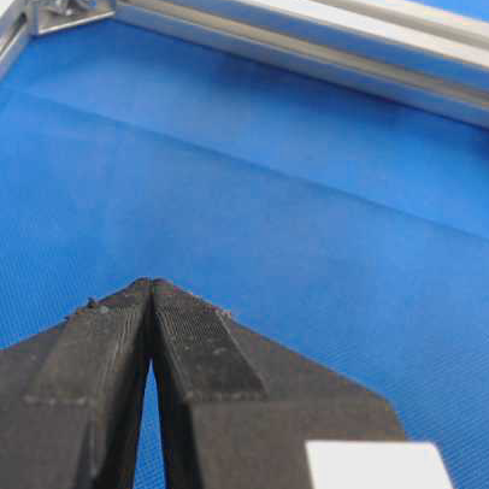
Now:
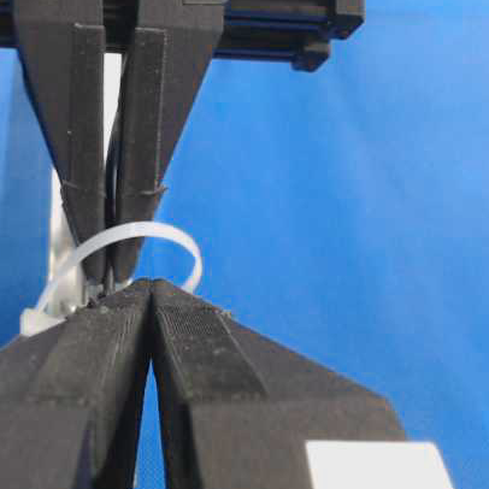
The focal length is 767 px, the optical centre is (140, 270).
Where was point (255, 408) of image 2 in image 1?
on the gripper
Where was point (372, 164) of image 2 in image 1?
out of view
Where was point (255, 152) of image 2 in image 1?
out of view
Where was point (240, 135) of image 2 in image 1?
out of view
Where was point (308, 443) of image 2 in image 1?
on the gripper
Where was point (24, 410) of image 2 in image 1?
on the gripper
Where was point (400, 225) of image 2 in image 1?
out of view
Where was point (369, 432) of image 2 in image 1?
on the gripper
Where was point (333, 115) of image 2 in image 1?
out of view
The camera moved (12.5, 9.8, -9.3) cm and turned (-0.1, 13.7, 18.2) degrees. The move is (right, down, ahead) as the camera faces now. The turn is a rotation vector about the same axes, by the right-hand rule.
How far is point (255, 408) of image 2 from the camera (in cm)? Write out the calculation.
In image 1: it moves with the camera, so can't triangulate
Depth by eye ≈ 7.4 cm
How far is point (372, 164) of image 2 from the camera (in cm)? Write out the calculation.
In image 1: out of view, so can't triangulate
Depth by eye ≈ 34.6 cm
